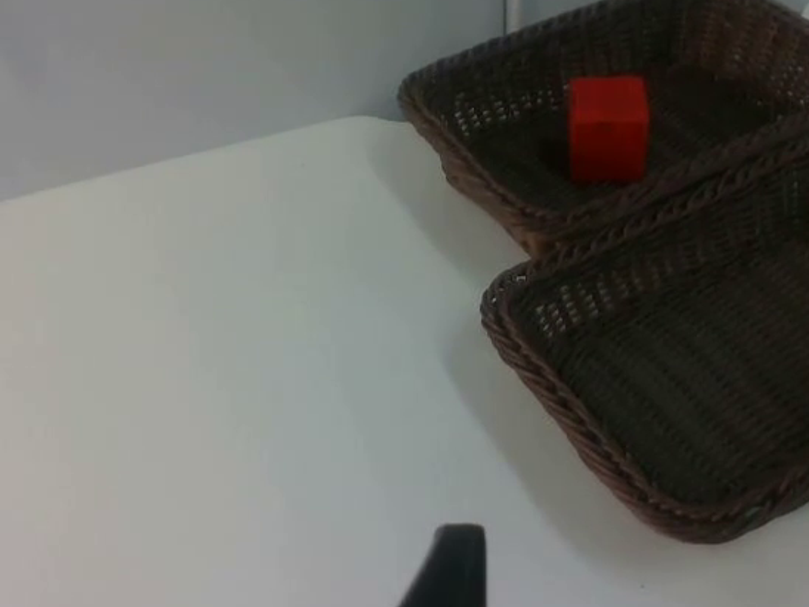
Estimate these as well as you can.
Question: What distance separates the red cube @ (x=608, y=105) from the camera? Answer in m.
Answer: Approximately 0.592 meters.

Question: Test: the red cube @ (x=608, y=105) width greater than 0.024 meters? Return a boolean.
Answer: True

